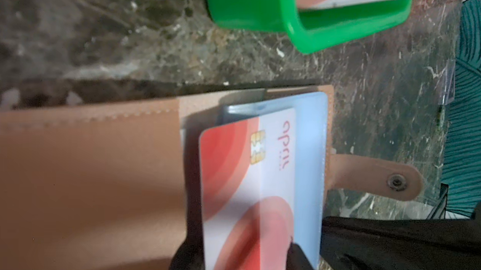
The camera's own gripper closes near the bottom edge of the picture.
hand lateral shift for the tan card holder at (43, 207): left 4.8 cm
